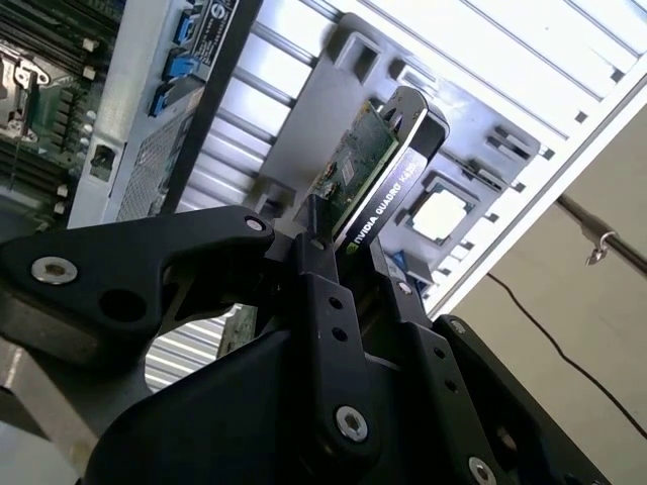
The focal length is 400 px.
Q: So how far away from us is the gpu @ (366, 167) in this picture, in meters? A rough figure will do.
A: 0.14 meters.
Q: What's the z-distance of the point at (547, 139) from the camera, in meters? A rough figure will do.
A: 0.37 meters.
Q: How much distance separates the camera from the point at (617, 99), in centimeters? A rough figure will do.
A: 35 centimeters.
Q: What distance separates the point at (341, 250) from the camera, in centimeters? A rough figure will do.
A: 14 centimeters.
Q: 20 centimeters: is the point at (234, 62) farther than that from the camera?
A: Yep.
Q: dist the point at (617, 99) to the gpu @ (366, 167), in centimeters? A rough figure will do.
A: 34 centimeters.
